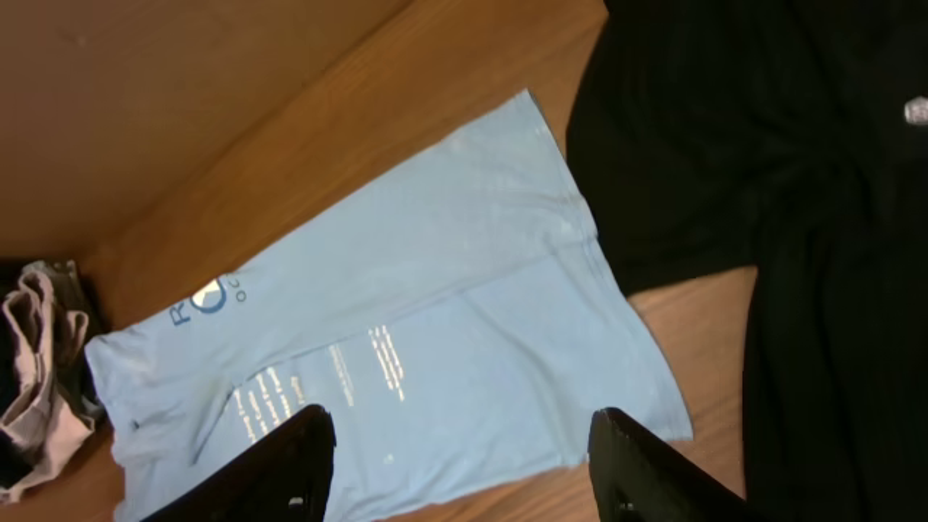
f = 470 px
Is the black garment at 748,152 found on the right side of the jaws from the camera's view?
yes
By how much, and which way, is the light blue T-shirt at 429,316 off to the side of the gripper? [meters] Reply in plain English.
The lateral move that lines the hand up with the light blue T-shirt at 429,316 is 0.034 m left.
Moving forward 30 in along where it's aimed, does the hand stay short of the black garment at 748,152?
no
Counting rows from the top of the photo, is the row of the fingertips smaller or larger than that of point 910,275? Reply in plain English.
The row number is larger for the fingertips.
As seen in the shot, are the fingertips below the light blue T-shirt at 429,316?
Yes.
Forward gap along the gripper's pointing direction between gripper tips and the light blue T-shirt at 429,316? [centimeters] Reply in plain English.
The fingertips would draw even with the light blue T-shirt at 429,316 after a forward move of 35.4 cm.
